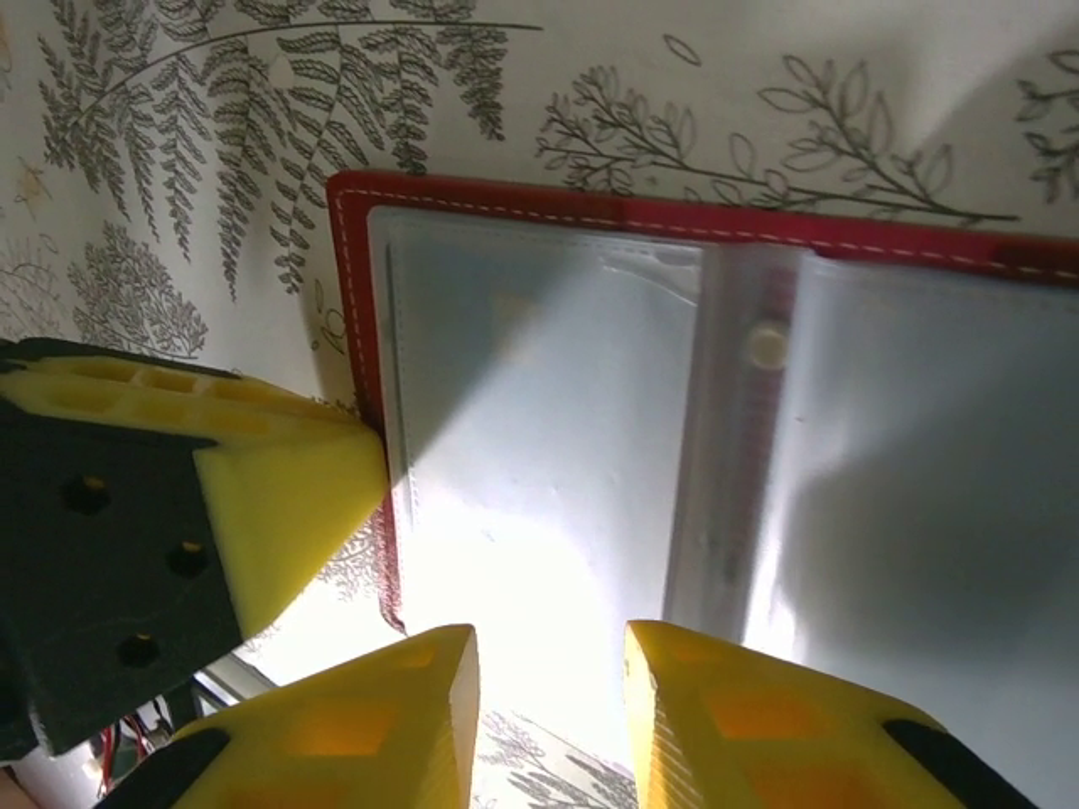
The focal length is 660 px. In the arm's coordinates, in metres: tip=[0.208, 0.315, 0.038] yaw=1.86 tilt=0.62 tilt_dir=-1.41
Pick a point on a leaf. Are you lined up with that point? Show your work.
Leaf: pixel (744, 155)
Where the gripper would land if lowered vertically: (634, 569)
Offset right in the picture ≈ 0.013 m
Offset up in the picture ≈ 0.066 m
Picture right, in the arm's axes = (cos(yaw), sin(yaw)) = (cos(1.86), sin(1.86)) = (-0.285, 0.958)
Picture up, in the arm's axes = (-sin(yaw), cos(yaw)) = (-0.958, -0.285)
Move = offset right * picture right + offset up * picture up = 0.013 * (-0.285, 0.958) + 0.066 * (-0.958, -0.285) = (-0.067, -0.006) m
New position = tip + move = (0.208, 0.315) + (-0.067, -0.006) = (0.141, 0.309) m
Distance to move = sqrt((-0.067)^2 + (-0.006)^2) = 0.067 m
Lined up (within 0.02 m)? 0.067 >= 0.02, so no
